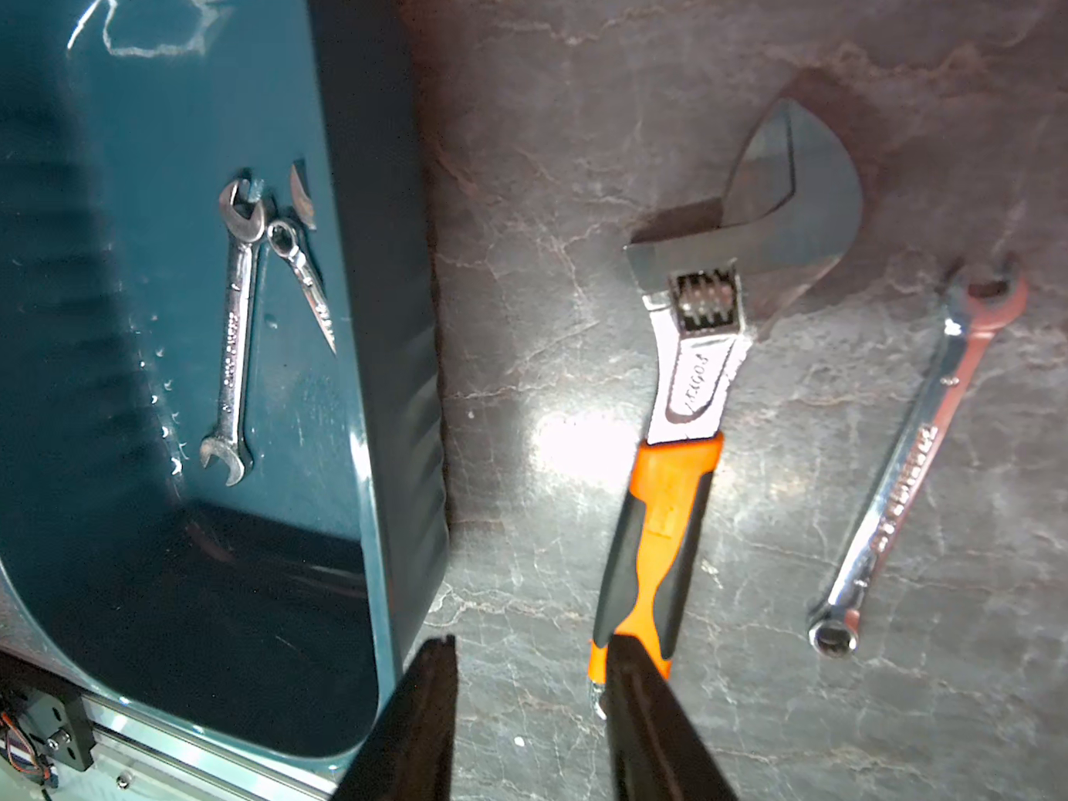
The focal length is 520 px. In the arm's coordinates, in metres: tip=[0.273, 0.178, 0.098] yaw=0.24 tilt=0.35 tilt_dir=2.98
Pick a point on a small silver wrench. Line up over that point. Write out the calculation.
Small silver wrench: at (982, 307)
Spot straight below the gripper: (613, 451)
Gap right in the image ≈ 0.089 m
Gap up in the image ≈ 0.053 m
Image right, in the arm's axes = (cos(yaw), sin(yaw)) = (cos(0.24), sin(0.24)) = (0.971, 0.238)
Image up, in the arm's axes = (-sin(yaw), cos(yaw)) = (-0.238, 0.971)
Move = gap right × image right + gap up × image up = 0.089 × (0.971, 0.238) + 0.053 × (-0.238, 0.971) = (0.074, 0.073) m
Goal = tip + move = (0.273, 0.178) + (0.074, 0.073) = (0.347, 0.251) m
Distance to move = √(0.074² + 0.073²) = 0.104 m
Lined up before moving (within 0.02 m)? 0.104 ≥ 0.02, so no
